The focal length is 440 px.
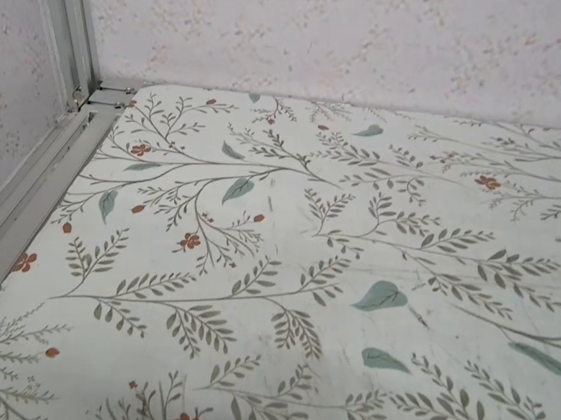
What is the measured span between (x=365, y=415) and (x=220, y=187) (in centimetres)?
16.9

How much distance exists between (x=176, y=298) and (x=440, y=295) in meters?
0.147

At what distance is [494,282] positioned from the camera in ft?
0.915

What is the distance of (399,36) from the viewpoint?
1.412 feet

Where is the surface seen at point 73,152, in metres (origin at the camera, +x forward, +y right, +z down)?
(0.353, -0.181, -0.047)

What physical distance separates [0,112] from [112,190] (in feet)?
0.366

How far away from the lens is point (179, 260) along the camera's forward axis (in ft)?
0.855

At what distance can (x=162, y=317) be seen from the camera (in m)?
0.230

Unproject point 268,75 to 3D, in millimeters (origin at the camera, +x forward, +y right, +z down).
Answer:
(450, -17, -126)

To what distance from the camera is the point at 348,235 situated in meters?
0.293

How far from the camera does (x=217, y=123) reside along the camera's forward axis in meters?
0.379

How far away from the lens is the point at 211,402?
20.1cm

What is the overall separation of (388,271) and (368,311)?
3.3 centimetres

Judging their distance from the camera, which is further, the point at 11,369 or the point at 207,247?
the point at 207,247

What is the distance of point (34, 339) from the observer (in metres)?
0.209

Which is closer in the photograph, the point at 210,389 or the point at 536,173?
the point at 210,389

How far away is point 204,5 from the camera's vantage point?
0.421 metres

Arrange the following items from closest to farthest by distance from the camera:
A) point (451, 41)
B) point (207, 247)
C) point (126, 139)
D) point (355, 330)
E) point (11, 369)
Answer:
point (11, 369) → point (355, 330) → point (207, 247) → point (126, 139) → point (451, 41)

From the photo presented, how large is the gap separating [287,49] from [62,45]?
210 millimetres

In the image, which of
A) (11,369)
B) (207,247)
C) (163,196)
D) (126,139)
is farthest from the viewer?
(126,139)

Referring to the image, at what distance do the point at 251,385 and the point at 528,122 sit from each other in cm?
32.8

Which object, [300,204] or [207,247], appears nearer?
[207,247]

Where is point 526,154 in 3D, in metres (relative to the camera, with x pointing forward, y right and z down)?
(0.375, 0.176, -0.038)
